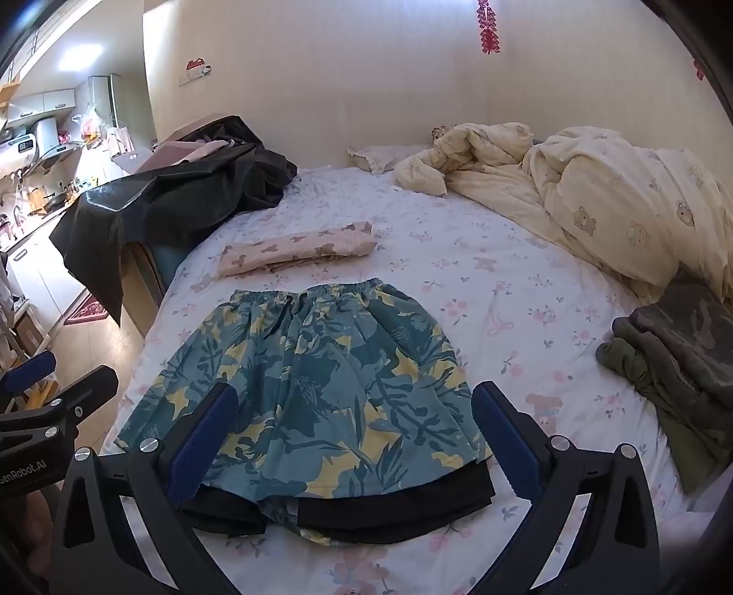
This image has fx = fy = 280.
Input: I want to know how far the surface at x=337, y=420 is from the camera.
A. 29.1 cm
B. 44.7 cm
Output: A. 29.1 cm
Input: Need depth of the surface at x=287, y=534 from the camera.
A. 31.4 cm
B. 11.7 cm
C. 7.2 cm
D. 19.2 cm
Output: D. 19.2 cm
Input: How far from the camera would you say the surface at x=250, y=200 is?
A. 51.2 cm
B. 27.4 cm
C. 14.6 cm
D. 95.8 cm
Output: D. 95.8 cm
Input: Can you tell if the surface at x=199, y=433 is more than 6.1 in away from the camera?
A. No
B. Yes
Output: A. No
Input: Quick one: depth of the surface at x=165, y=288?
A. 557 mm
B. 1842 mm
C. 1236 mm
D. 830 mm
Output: A. 557 mm
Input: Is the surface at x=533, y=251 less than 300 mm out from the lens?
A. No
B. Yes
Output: A. No
